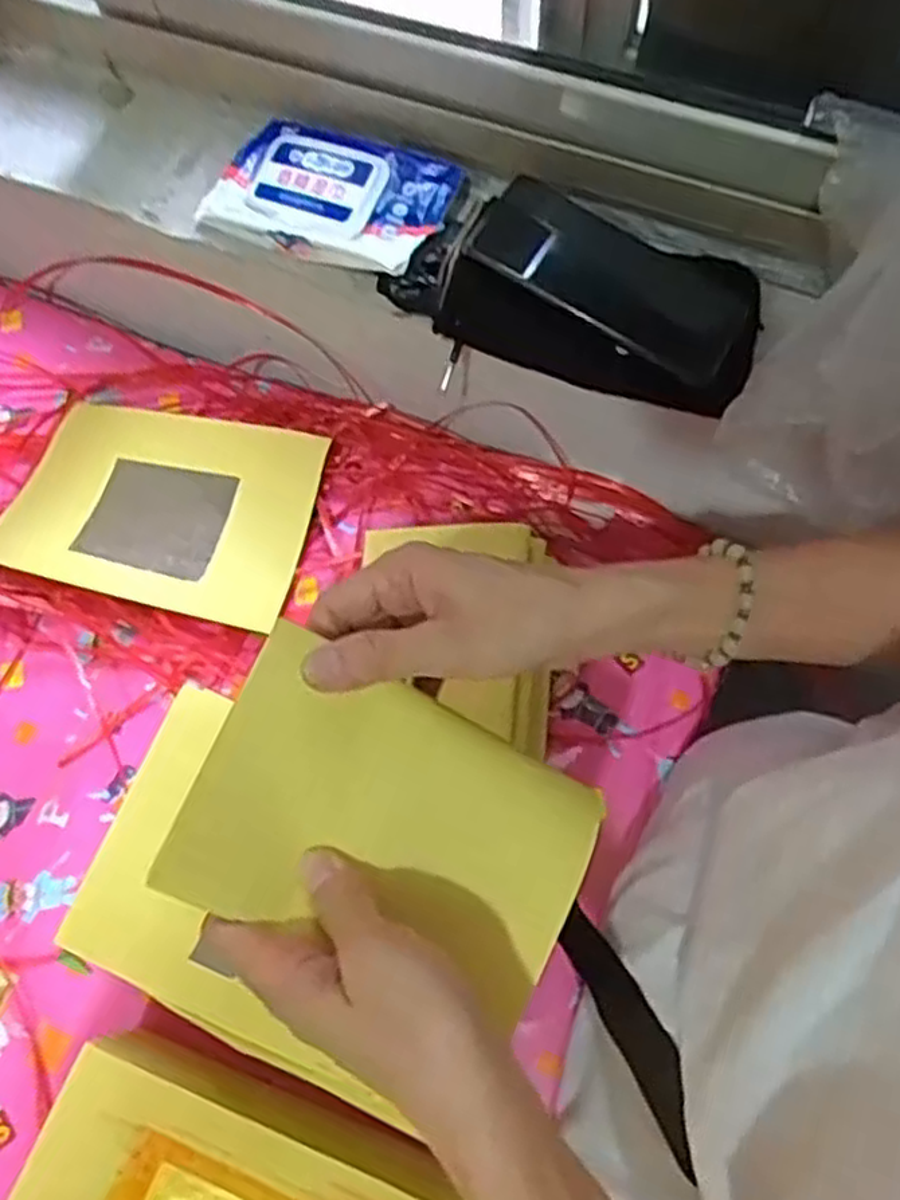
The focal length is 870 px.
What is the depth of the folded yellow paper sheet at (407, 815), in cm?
34.9
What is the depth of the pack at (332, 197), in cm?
59.6
